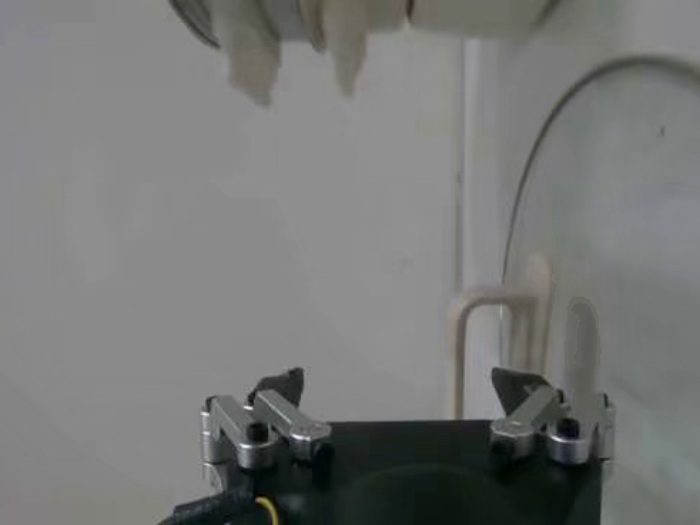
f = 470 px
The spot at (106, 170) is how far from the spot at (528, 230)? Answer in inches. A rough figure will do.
21
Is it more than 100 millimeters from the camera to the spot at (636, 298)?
yes
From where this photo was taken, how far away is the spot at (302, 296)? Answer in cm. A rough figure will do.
61
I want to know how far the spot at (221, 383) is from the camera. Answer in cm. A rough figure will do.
63
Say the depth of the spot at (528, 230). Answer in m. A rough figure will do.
0.32
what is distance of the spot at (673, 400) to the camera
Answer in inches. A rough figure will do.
7
